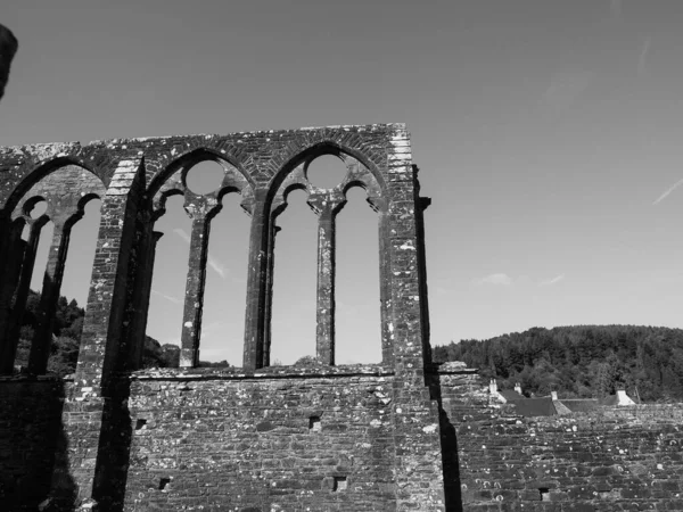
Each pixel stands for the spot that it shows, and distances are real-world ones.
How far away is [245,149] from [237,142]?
0.79 feet

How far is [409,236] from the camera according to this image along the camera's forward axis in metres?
9.29

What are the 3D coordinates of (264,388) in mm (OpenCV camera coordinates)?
(-1304, 2251, 8953)

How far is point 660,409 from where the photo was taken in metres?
9.72

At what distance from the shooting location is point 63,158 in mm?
11109

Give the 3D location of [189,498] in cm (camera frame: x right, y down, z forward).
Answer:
(-244, 390, 845)

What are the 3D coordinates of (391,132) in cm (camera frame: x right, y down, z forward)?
(98, -245, 1045)

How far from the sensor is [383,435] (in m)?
8.50

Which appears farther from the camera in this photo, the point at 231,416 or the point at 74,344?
the point at 74,344

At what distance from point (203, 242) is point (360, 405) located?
4407 mm

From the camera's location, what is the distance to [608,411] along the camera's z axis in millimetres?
9266

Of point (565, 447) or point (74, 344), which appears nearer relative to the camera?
point (565, 447)

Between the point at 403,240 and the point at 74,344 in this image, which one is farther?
the point at 74,344

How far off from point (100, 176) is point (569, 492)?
34.2ft

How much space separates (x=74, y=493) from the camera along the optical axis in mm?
8242

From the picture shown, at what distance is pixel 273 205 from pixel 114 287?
132 inches

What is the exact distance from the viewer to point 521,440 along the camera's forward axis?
27.5 ft

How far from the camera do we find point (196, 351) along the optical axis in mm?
9711

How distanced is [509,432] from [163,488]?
18.6 feet

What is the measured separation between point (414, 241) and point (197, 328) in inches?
171

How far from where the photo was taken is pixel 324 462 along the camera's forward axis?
8.50 m
